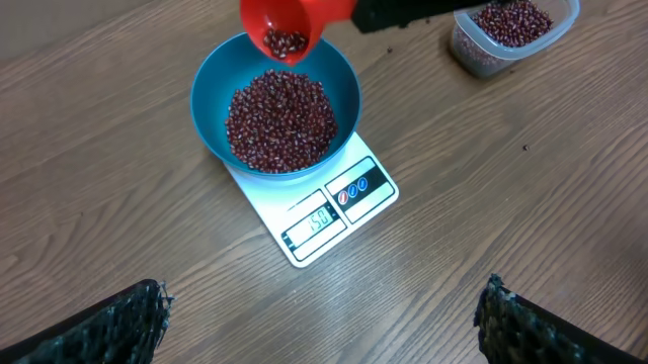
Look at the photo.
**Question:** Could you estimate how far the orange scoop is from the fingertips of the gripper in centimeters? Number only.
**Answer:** 19.0

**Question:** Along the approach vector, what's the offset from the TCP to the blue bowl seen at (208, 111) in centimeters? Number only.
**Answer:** 26.9

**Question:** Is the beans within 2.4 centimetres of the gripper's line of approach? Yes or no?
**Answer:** no

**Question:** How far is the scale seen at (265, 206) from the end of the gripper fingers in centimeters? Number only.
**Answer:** 28.4

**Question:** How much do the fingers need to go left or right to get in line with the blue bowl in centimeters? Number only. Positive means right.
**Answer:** -12.2

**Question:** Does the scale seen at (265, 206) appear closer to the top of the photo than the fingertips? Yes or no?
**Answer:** yes

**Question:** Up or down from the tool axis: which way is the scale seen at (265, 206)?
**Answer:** down

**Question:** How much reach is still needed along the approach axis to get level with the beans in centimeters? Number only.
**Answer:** 28.9

